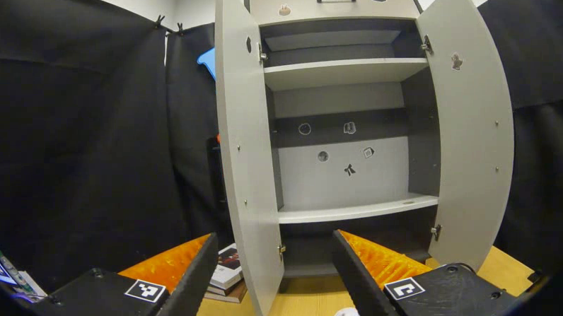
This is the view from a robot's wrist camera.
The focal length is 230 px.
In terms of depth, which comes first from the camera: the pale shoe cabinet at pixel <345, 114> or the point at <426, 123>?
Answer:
The point at <426, 123>.
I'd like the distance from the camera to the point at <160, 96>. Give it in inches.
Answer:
38.7 in.
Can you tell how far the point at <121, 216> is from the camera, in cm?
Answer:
74.1 cm.
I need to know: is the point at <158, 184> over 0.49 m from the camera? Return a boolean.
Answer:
True
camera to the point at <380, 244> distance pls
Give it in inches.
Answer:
25.9 in.
